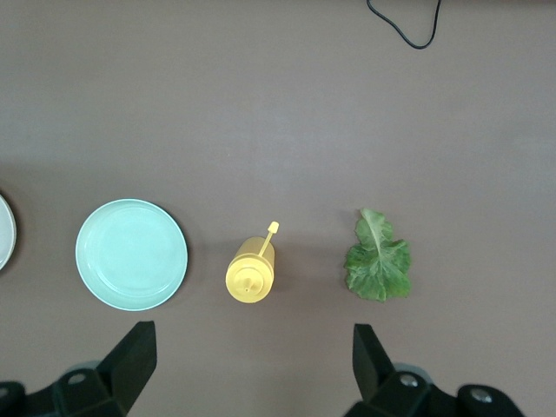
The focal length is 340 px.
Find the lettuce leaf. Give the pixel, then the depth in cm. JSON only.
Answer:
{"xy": [378, 258], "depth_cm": 57.2}

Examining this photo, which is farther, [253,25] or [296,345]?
[296,345]

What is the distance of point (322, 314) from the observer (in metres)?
0.61

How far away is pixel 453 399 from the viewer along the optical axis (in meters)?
0.10

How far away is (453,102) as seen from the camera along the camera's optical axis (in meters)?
0.57

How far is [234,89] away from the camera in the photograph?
580 millimetres

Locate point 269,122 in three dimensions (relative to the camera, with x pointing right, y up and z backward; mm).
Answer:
(-18, 151, -583)

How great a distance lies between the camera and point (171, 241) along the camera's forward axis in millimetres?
592

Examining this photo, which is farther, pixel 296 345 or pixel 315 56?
pixel 296 345

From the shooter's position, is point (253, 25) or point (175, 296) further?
point (175, 296)

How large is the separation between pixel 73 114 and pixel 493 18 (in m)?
0.74

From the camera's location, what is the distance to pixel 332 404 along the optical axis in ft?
2.03

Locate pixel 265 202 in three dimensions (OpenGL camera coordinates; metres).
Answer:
(-0.026, 0.012, -0.593)

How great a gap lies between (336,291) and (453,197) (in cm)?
26.4

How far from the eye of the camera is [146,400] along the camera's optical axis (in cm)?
62.8

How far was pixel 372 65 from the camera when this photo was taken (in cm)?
57.1

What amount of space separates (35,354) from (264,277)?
514 millimetres

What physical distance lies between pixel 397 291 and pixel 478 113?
337 millimetres
